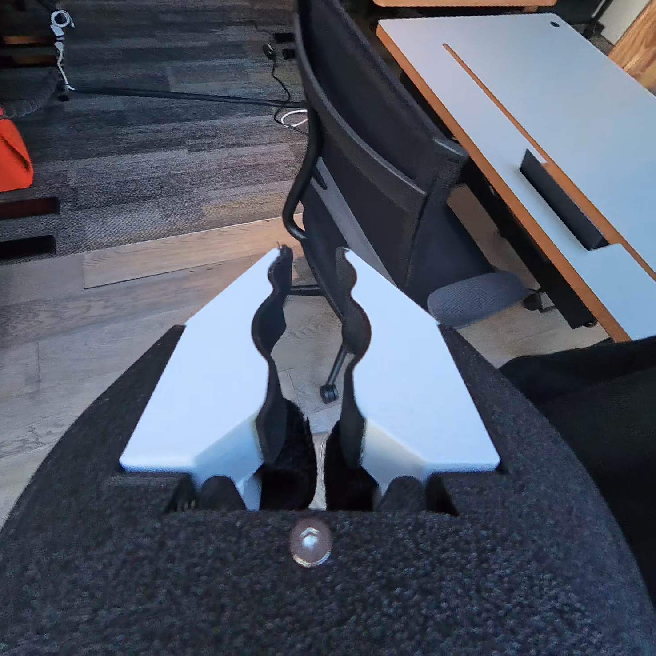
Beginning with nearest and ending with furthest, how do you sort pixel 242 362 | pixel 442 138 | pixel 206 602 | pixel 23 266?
pixel 206 602
pixel 242 362
pixel 442 138
pixel 23 266

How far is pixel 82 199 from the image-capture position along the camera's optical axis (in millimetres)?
1411

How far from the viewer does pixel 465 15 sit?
1.179 m

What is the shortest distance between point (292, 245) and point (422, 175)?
112.0 cm

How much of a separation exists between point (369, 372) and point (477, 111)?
3.592 feet

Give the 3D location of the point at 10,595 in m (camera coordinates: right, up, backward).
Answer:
(-0.042, -0.035, -0.050)

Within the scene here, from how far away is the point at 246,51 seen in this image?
6.693ft

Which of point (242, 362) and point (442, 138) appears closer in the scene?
point (242, 362)

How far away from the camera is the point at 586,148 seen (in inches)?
36.17

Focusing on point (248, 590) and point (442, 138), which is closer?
point (248, 590)

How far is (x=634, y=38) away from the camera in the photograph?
1.343m

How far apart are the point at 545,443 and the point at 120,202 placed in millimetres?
1745

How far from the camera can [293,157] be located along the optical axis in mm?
1723

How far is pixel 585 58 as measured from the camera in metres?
1.133

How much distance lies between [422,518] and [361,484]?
227 millimetres

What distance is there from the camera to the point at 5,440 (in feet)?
3.430

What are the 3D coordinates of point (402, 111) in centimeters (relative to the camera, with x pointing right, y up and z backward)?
(8.6, 25.4, -39.3)

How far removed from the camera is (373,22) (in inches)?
46.26

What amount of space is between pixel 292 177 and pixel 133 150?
75.1 centimetres

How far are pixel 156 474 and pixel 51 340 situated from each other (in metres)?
1.426

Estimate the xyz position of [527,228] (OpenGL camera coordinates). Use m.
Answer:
(0.448, 0.231, -0.800)

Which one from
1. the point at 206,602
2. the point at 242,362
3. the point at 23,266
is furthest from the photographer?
the point at 23,266
